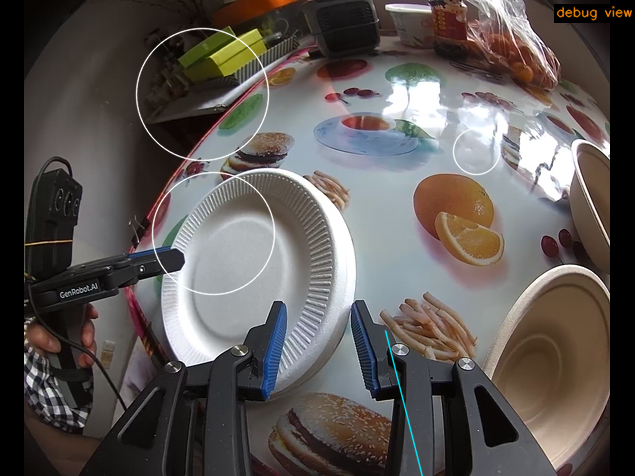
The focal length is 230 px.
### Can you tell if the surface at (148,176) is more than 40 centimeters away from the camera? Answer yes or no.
Yes

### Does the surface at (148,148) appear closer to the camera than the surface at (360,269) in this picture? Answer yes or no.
No

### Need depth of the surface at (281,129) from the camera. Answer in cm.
24.3 centimeters.

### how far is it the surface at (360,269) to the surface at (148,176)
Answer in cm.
That's roughly 116.1 centimeters.

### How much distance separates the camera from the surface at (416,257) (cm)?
Approximately 13.9 centimeters.

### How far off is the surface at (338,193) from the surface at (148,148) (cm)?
I'd say 111.3 centimeters.

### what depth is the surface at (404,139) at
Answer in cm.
The surface at (404,139) sits about 17.9 centimeters away.

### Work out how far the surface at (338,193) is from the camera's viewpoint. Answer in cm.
Maybe 17.8 centimeters.

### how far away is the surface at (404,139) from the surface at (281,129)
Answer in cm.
Somewhere around 14.5 centimeters.

